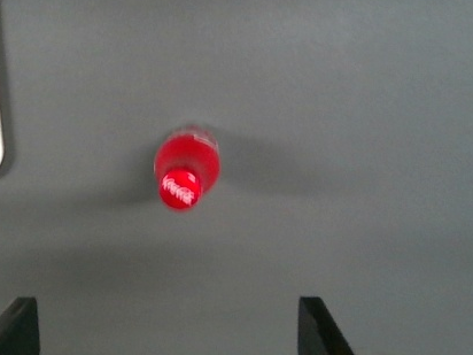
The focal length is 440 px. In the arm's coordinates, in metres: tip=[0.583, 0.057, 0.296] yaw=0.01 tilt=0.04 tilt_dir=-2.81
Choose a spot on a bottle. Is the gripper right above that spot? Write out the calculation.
Bottle: pixel (187, 159)
Spot straight below the gripper: (184, 206)
Gap right in the image ≈ 0.001 m
Gap up in the image ≈ 0.027 m
Image right, in the arm's axes = (cos(yaw), sin(yaw)) = (cos(0.01), sin(0.01)) = (1.000, 0.010)
Image up, in the arm's axes = (-sin(yaw), cos(yaw)) = (-0.010, 1.000)
Move = gap right × image right + gap up × image up = 0.001 × (1.000, 0.010) + 0.027 × (-0.010, 1.000) = (0.001, 0.027) m
Target = tip + move = (0.583, 0.057) + (0.001, 0.027) = (0.584, 0.084) m
Distance to move = √(0.001² + 0.027²) = 0.027 m
Lined up (within 0.02 m)? 0.027 ≥ 0.02, so no
